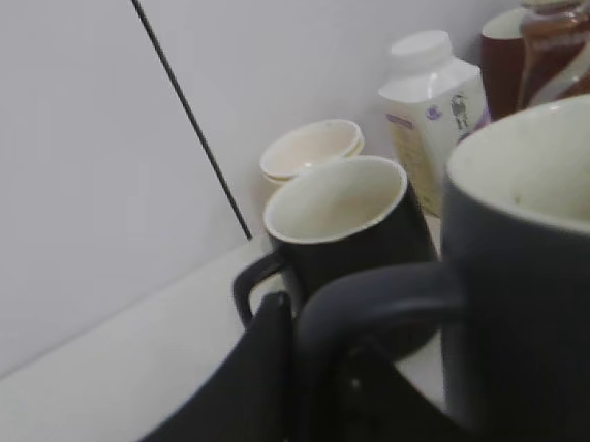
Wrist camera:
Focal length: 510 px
As far as I can tell, pixel column 303, row 366 is 9.0 centimetres from the camera.
Of pixel column 507, row 43 and pixel column 522, row 108, the one farther from the camera is pixel column 507, row 43.
Pixel column 0, row 157 has a depth from the camera of 33.3 centimetres.
